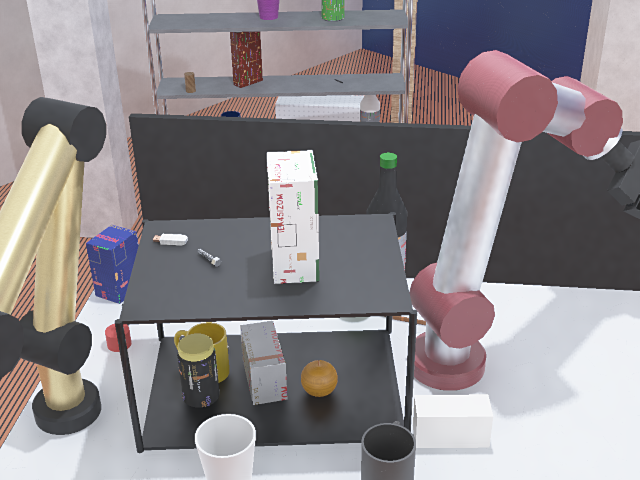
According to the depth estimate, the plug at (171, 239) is 140 cm from the camera.
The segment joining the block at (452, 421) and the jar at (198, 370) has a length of 41 cm.
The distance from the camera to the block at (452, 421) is 133 cm.
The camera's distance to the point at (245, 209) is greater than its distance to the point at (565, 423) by 62 cm.
